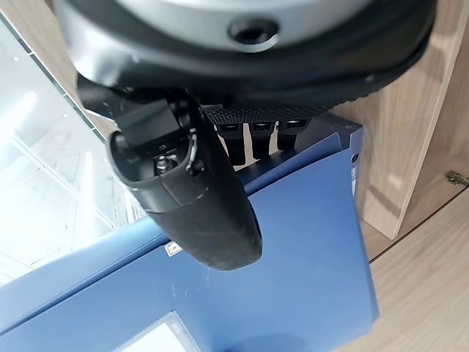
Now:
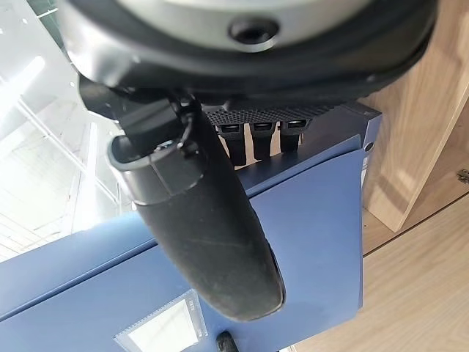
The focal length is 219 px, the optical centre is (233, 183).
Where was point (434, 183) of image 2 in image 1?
[424, 187]
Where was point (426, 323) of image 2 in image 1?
[434, 331]
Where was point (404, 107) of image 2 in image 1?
[382, 119]
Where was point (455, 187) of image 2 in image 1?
[445, 189]
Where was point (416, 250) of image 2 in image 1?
[415, 256]
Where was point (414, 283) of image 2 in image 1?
[417, 290]
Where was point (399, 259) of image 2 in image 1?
[399, 267]
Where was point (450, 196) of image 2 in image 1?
[441, 199]
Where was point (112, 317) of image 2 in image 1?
out of view
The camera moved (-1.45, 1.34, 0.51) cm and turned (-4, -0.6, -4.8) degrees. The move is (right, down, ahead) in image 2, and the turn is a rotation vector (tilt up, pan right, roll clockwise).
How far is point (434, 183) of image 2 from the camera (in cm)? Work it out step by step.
Match in image 1: (424, 187)
Lens distortion: small
Corrected for the turn = (424, 187) rotated by (4, 0.6, 4.8) degrees = (427, 188)
Parallax in x = 427 − 434 = -7 px, too small to triangulate
Depth ≈ 60.8 cm
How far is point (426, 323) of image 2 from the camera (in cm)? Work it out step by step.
Match in image 1: (434, 331)
Lens distortion: too large to triangulate
Depth ≈ 47.8 cm
